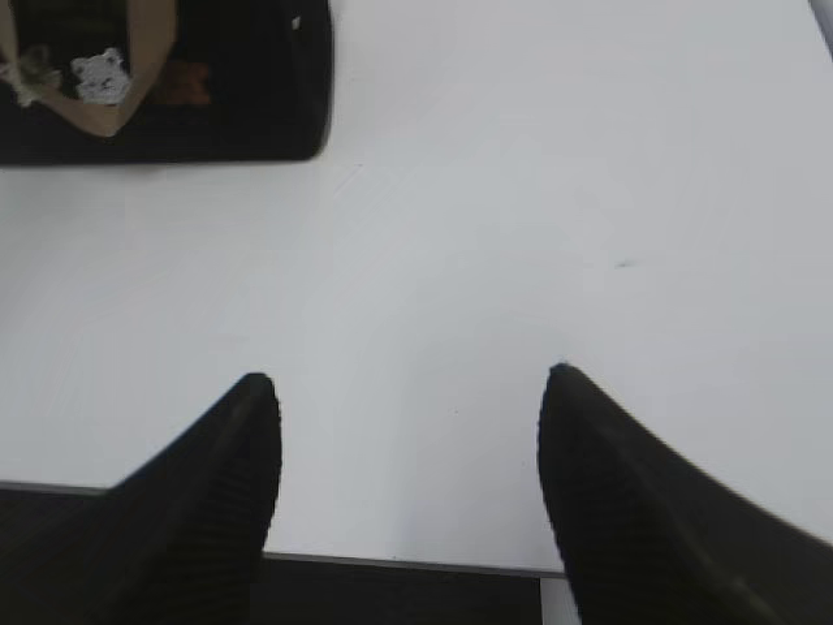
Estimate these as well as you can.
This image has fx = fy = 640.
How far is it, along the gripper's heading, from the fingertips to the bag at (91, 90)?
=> 32.9 cm
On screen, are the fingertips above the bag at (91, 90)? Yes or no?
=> No
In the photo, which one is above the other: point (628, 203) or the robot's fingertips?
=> Point (628, 203)
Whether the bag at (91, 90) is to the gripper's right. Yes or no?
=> No
